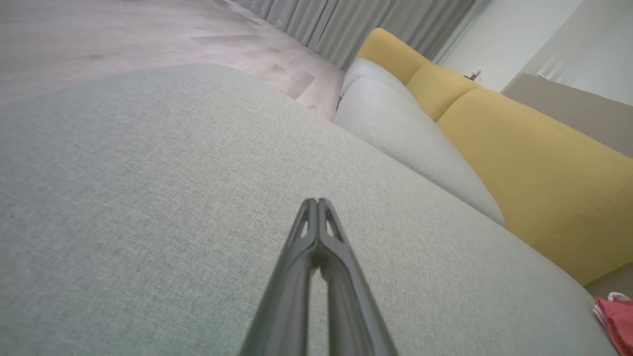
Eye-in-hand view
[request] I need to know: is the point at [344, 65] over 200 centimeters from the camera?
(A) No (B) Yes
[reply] (B)
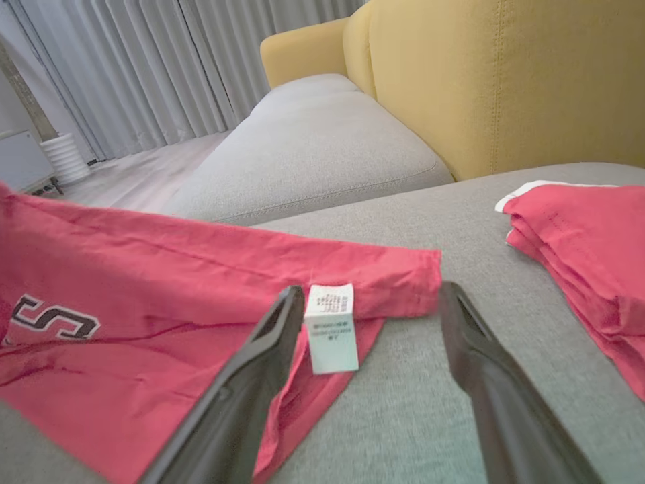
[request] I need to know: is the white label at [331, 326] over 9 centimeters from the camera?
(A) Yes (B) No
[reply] (A)
